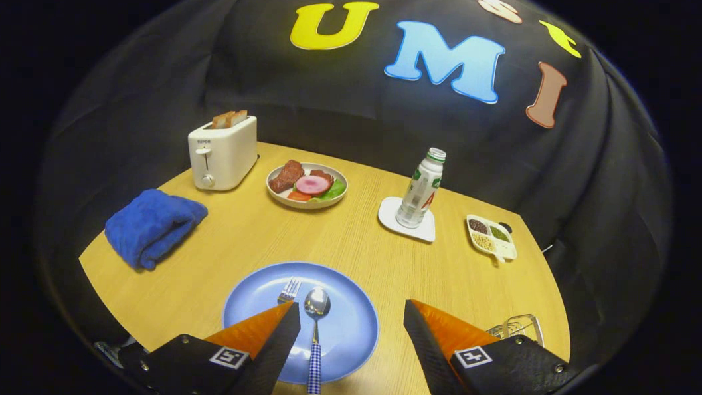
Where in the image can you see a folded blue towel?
(152, 226)

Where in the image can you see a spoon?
(316, 334)

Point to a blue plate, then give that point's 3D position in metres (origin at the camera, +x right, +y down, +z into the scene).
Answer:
[351, 330], at (0.000, 0.196, 0.231)

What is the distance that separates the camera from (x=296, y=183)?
0.510 metres

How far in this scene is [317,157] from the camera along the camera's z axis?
29.17 inches

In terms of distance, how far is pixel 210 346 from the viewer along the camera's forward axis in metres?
0.059

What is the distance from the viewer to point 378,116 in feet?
2.111

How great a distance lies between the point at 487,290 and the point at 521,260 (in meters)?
0.194

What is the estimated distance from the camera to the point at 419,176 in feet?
1.429

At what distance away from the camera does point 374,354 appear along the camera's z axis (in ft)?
0.675

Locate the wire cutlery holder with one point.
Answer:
[519,326]

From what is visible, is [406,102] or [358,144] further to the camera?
[358,144]

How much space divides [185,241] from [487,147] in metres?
0.850

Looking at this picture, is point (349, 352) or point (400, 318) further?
point (400, 318)

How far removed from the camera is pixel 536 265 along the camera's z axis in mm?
390

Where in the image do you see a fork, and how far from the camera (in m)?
(289,291), 0.267 m

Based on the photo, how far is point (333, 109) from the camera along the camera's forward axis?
66.6 centimetres

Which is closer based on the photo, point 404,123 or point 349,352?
point 349,352

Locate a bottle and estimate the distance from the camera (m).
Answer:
[420,189], 0.443 m

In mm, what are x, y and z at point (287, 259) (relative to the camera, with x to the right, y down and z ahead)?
(-107, 115, 338)

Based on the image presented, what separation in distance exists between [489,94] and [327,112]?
20.62 inches

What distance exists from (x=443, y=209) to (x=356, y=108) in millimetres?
446

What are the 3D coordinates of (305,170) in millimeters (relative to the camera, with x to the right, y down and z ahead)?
(-129, -90, 610)
